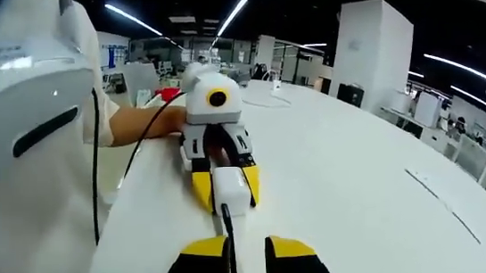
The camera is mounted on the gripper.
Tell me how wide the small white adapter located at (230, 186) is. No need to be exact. Something like 0.04 m.
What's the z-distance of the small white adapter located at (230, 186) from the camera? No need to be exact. 0.20 m.
